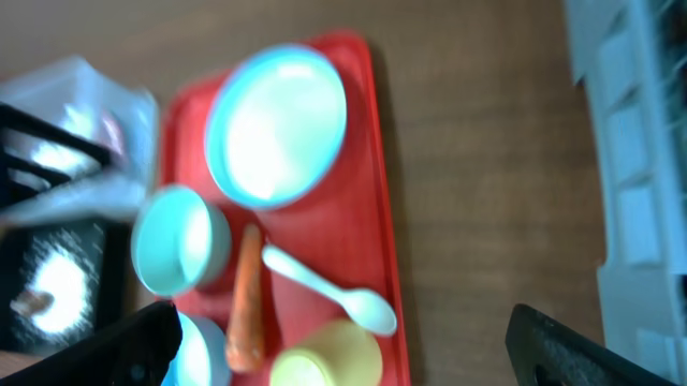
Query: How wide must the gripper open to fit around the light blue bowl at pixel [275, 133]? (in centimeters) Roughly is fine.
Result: 19 cm.
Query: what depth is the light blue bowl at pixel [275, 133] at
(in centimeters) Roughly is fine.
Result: 40 cm.
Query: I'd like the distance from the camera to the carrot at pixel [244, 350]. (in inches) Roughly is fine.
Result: 13 in.
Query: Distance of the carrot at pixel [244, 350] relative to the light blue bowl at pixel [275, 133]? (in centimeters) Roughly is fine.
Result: 23 cm.
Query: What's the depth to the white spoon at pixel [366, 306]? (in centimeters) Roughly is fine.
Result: 31 cm.
